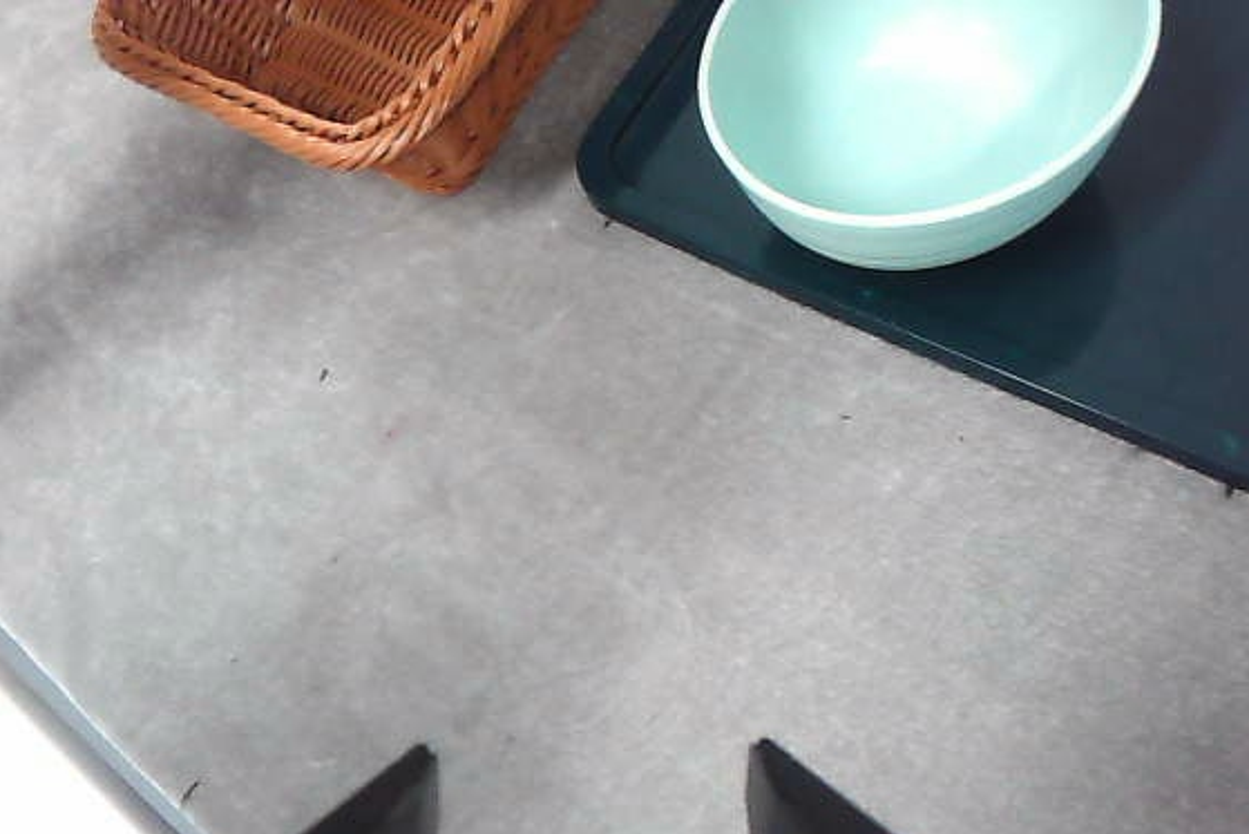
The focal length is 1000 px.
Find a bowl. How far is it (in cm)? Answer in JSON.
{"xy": [930, 124], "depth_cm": 32.8}
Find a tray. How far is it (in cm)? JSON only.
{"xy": [1174, 336], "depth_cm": 28.2}
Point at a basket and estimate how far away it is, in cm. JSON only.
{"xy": [336, 68], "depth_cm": 42.5}
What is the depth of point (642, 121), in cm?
37.1
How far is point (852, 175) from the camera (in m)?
0.328
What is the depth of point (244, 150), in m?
0.441
